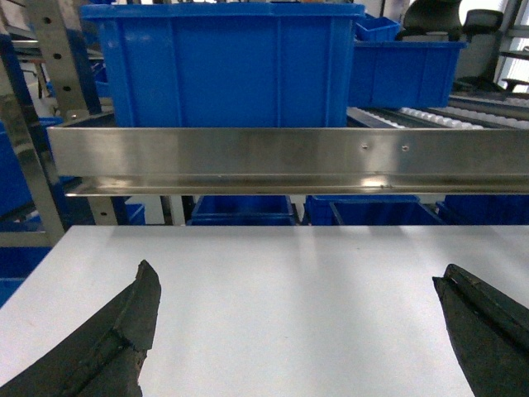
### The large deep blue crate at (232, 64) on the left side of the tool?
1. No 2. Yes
2.

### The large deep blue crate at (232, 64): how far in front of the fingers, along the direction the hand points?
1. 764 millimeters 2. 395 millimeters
2.

